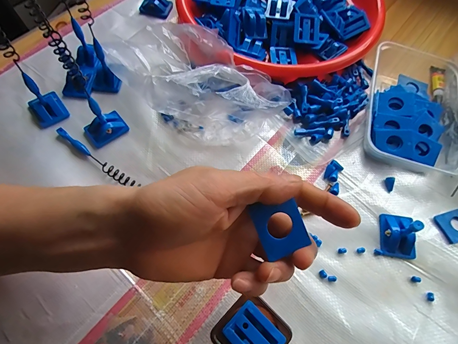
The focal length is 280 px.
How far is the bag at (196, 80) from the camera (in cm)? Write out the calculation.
Opposite edges: (118, 21), (258, 131)
True size: about 21.2 cm
Size in pixels = sqrt((258 - 118)^2 + (131 - 21)^2) = 178 px
Depth = focal length * true size / size in pixels = 280 * 21.2 / 178 = 33.3 cm
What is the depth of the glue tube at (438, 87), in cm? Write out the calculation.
Opposite edges: (437, 67), (437, 102)
True size: about 4.9 cm
Size in pixels = 102 - 67 = 35 px
Depth = focal length * true size / size in pixels = 280 * 4.9 / 35 = 39.2 cm
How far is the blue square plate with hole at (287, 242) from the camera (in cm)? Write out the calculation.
Opposite edges: (256, 202), (278, 260)
True size: about 4.2 cm
Size in pixels = sqrt((278 - 256)^2 + (260 - 202)^2) = 62 px
Depth = focal length * true size / size in pixels = 280 * 4.2 / 62 = 19.0 cm
